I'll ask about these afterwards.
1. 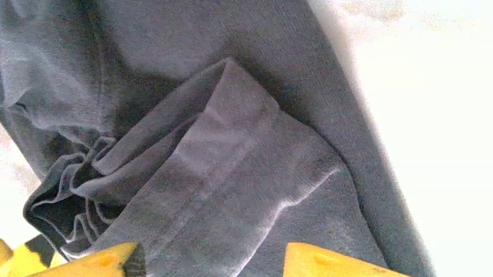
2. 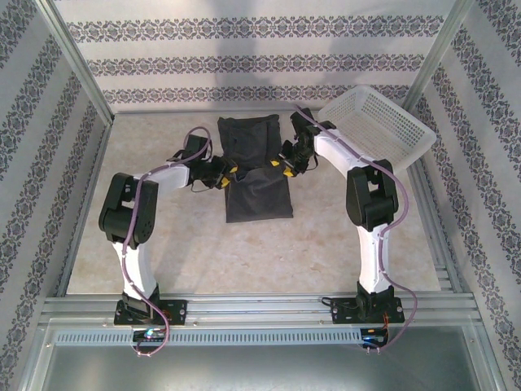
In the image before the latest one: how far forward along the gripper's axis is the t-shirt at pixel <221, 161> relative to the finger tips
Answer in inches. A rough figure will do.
2 inches
